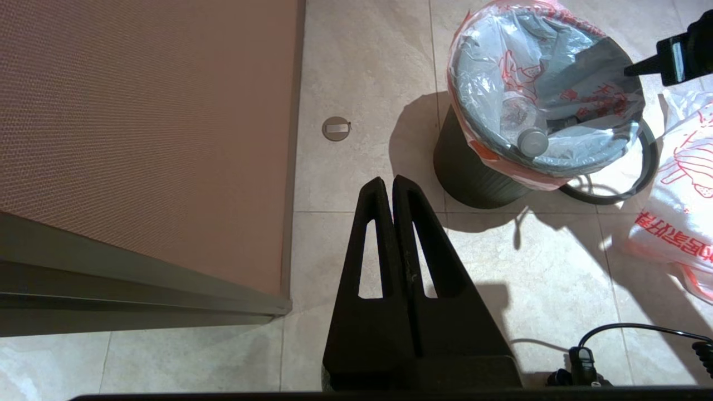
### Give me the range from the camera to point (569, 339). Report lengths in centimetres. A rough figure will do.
66cm.

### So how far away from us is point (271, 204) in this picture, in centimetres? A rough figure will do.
55cm.

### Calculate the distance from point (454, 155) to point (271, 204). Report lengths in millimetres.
309mm.

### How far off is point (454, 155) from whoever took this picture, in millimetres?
611mm.

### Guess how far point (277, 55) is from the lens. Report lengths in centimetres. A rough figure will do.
61cm.

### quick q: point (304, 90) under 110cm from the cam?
Yes.

